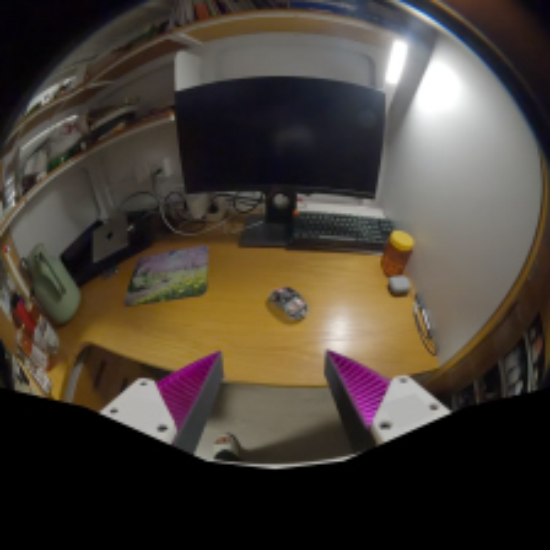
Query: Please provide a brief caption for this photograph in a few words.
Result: Gripper facing a wooden computer desk
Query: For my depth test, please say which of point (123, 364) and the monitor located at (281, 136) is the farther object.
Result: Point (123, 364)
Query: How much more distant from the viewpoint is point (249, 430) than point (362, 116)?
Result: 0.615 m
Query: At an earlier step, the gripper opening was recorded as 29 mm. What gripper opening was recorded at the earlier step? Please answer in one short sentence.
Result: The recorded gripper opening was 29 mm.
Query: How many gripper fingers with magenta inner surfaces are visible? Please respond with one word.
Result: Two
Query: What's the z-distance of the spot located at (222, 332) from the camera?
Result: 0.461 m
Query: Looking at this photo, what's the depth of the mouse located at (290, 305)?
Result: 0.485 m
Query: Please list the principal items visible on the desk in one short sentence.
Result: The desk holds a monitor, a keyboard, a mouse, a mouse pad, an orange container with a yellow lid, a green jug-like vessel and some cables.
